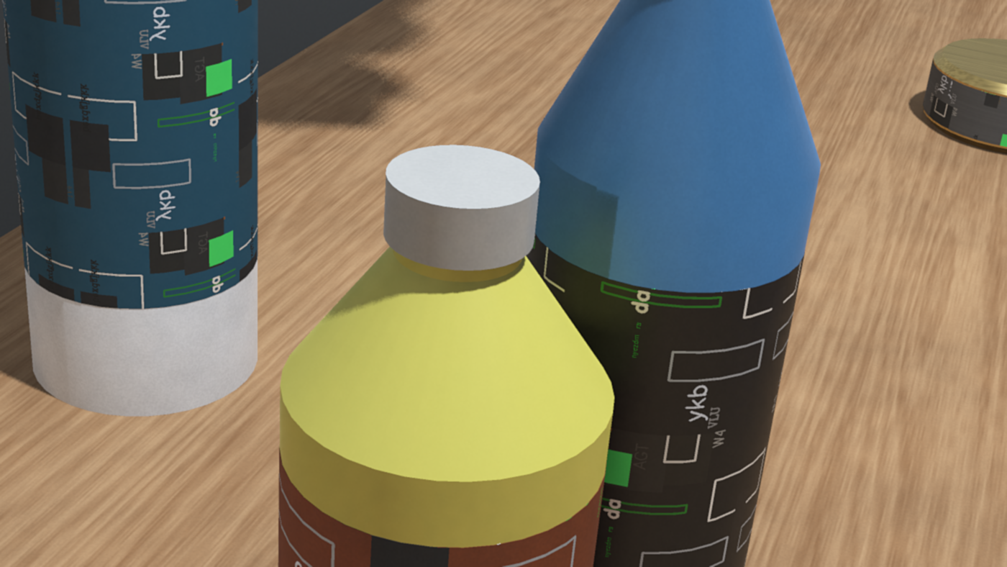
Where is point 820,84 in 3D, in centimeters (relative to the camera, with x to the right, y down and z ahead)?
(17.3, -10.9, 82.2)

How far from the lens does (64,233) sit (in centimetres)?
46.1

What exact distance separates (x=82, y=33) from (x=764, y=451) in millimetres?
223

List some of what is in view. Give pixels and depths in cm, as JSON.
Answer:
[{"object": "bottle", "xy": [445, 391], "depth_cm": 28.6}]

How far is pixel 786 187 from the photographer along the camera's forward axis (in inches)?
12.81

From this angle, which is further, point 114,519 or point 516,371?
point 114,519

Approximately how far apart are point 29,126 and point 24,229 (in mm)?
41

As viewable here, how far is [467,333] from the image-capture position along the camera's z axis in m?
0.288

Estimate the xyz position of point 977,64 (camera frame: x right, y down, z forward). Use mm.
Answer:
(241, -111, 762)

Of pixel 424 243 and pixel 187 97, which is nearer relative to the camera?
pixel 424 243

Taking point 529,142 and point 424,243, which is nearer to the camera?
point 424,243

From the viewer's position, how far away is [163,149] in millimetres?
447

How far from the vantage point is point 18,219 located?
213.4cm

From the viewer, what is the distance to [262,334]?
0.541 meters

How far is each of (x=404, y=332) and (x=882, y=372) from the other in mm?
306

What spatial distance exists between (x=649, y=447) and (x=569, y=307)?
3.8 centimetres

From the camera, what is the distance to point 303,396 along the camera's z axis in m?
0.299

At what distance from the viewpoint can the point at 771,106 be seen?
0.323 metres
